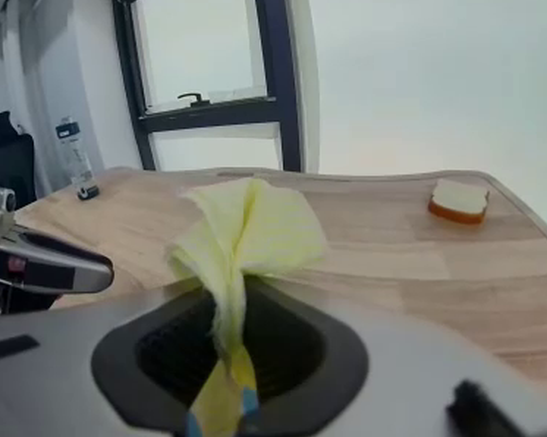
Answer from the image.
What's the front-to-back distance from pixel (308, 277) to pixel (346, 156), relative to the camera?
61.4 centimetres, approximately.

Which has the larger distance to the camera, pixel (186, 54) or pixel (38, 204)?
Looks like pixel (186, 54).

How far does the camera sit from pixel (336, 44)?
It's 66.9 centimetres away.

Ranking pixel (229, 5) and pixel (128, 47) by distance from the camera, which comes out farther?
The more distant is pixel (128, 47).

